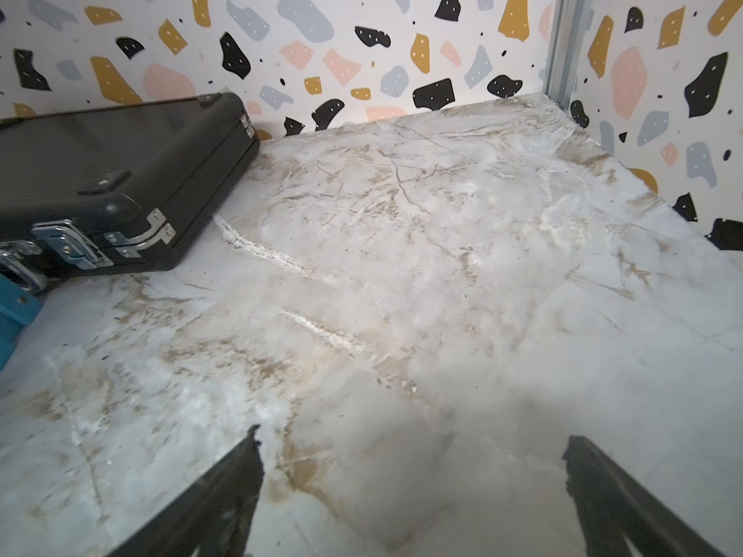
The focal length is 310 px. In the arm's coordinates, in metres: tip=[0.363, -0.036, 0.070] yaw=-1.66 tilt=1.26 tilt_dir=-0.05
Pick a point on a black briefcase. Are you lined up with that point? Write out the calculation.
Black briefcase: at (96, 183)
Going straight down, the gripper lands at: (430, 502)
Error right in the picture ≈ -0.229 m
Error up in the picture ≈ 0.164 m
Picture right, in the arm's axes = (cos(yaw), sin(yaw)) = (cos(-1.66), sin(-1.66)) = (-0.089, -0.996)
Picture up, in the arm's axes = (-sin(yaw), cos(yaw)) = (0.996, -0.089)
Move = error right * picture right + error up * picture up = -0.229 * (-0.089, -0.996) + 0.164 * (0.996, -0.089) = (0.184, 0.213) m
Target = tip + move = (0.363, -0.036) + (0.184, 0.213) = (0.547, 0.177) m
Length of the move = sqrt(0.184^2 + 0.213^2) = 0.281 m
Lined up (within 0.02 m)? 0.281 >= 0.02, so no
